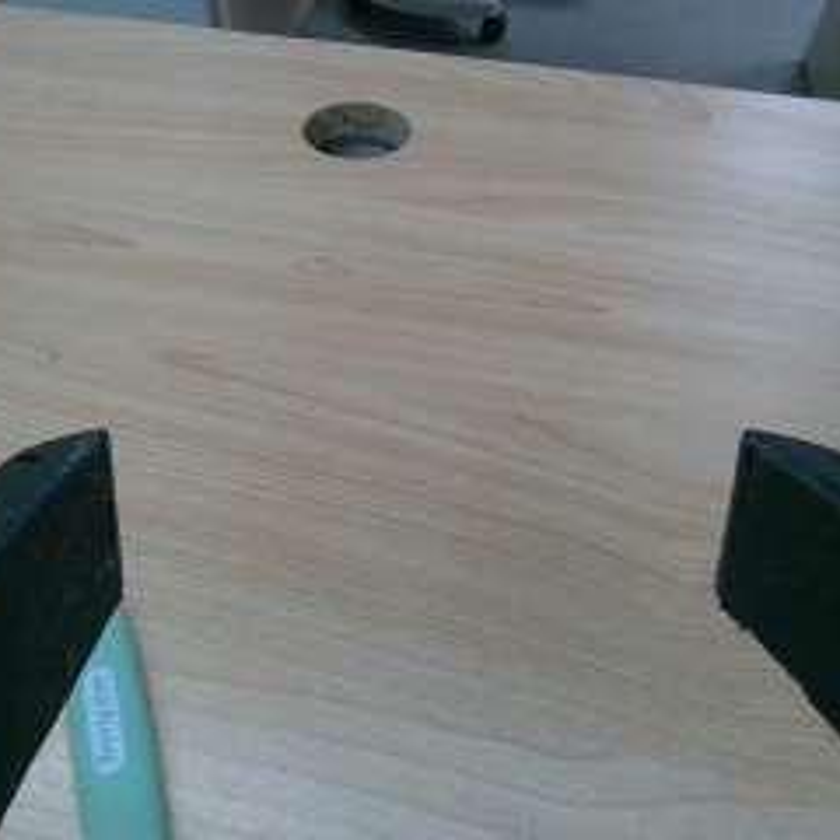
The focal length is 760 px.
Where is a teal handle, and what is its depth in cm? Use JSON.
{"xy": [113, 733], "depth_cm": 16.8}
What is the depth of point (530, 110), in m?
0.359
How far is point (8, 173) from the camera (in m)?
0.322
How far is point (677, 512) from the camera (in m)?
0.215
